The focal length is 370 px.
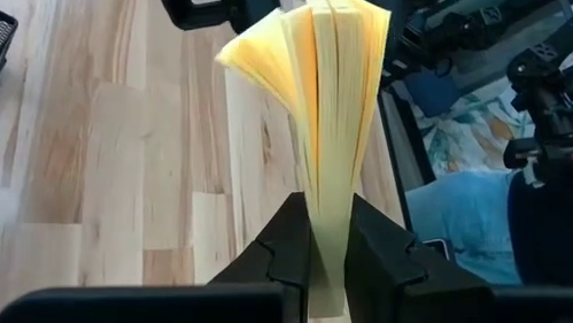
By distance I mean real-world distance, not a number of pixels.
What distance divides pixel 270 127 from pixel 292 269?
14.76 inches

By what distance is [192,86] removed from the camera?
372 mm

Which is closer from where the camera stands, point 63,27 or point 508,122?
point 63,27

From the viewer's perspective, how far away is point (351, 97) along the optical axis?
0.083m

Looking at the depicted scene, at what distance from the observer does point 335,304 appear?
3.62 inches

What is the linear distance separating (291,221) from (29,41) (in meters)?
0.294

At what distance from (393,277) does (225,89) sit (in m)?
0.363

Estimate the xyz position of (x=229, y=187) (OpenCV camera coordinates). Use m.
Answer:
(-0.056, 0.026, 0.368)

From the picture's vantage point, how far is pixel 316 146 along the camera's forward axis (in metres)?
0.085

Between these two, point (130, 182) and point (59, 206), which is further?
point (130, 182)

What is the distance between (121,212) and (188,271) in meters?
0.074

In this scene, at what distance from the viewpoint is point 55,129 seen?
275 mm

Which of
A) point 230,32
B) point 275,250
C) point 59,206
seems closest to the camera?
point 275,250

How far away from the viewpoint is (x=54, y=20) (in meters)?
0.296

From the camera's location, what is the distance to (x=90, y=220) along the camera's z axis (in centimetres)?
27.4

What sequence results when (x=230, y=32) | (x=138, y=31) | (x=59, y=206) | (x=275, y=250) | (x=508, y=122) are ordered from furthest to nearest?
(x=508, y=122), (x=230, y=32), (x=138, y=31), (x=59, y=206), (x=275, y=250)

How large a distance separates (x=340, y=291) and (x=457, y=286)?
0.039m

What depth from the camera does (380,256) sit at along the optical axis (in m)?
0.068

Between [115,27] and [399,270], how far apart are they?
0.349 meters

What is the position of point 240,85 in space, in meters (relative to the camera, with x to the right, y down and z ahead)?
(-0.052, -0.086, 0.420)

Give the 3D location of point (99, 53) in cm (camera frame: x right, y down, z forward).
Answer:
(-15.9, -9.2, 31.5)

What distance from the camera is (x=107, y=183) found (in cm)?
28.9

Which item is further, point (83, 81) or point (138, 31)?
point (138, 31)
